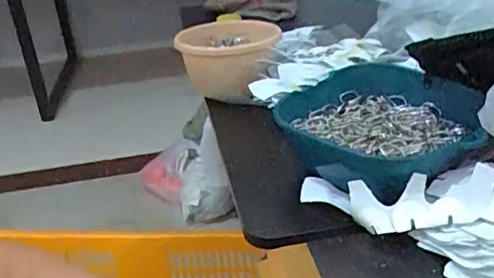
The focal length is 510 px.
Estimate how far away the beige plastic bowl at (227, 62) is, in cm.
84.3
